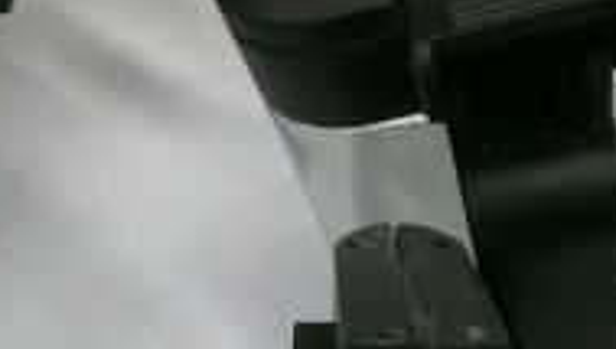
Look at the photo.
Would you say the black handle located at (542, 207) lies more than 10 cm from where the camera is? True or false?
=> False
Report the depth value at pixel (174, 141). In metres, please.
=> 0.214 m
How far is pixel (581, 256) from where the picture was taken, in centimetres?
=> 7.7 cm
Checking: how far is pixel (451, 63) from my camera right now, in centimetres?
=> 7.8 cm
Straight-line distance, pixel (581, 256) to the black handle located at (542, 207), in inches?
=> 0.3 in
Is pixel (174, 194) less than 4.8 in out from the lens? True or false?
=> False
